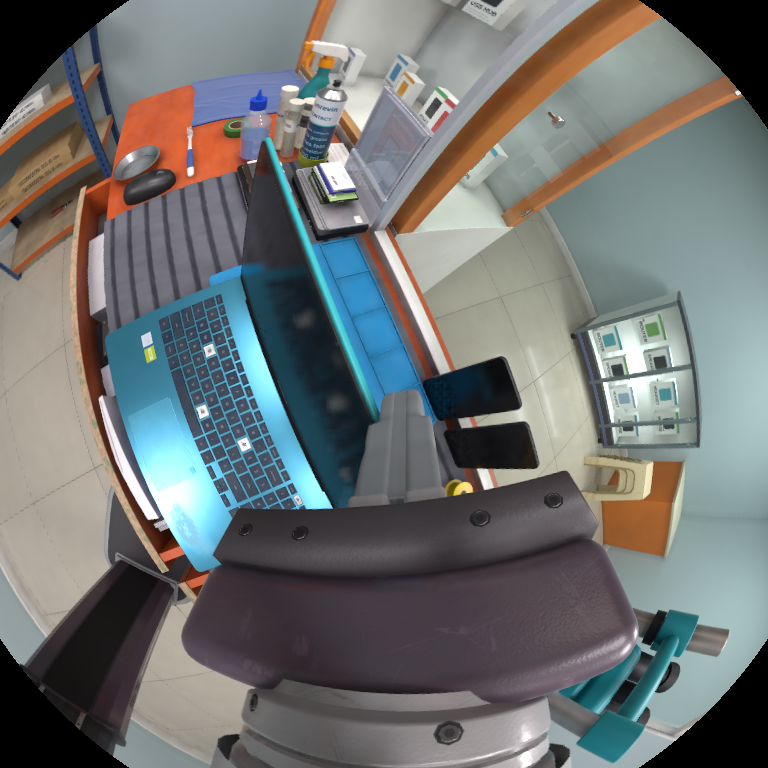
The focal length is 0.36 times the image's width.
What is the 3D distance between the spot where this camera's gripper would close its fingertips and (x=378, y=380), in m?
0.266

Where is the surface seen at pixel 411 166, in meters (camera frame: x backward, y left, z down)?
(-0.296, -0.037, -0.296)

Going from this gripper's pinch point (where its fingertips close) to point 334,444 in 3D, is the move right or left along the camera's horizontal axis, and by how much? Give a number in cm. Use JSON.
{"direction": "left", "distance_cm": 5.2}

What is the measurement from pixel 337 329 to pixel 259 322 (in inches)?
8.30

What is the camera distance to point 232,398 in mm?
318

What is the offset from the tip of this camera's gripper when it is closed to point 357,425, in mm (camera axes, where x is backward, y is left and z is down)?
(-11, 27, 9)

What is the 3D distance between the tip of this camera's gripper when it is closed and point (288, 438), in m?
0.237

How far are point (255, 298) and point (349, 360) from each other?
8.29 inches

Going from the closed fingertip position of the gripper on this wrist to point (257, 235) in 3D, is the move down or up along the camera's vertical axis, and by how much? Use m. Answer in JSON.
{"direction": "up", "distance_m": 0.150}

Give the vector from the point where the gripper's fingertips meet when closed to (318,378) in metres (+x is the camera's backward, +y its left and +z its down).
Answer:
(-0.039, 0.058, -0.020)

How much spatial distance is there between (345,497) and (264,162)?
0.307 metres

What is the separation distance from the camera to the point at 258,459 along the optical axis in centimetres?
32.2

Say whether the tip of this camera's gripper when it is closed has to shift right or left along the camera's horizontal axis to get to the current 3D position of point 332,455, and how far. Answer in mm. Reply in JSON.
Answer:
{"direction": "left", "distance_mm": 57}

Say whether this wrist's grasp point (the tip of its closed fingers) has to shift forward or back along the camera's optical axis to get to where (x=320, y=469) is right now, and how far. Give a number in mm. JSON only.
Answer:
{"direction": "forward", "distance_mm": 157}

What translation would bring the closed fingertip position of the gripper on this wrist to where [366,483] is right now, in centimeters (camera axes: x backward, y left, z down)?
(6.6, 1.7, 1.6)

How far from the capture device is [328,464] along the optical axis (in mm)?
265

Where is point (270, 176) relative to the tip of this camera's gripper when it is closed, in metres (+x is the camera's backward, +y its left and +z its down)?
(0.007, 0.091, -0.162)

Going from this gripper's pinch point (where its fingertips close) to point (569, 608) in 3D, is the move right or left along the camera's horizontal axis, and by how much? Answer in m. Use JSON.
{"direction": "right", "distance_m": 0.019}

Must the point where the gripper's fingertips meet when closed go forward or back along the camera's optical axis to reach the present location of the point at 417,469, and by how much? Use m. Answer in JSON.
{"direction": "back", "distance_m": 0.065}

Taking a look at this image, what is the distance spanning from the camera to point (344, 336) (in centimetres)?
14.4
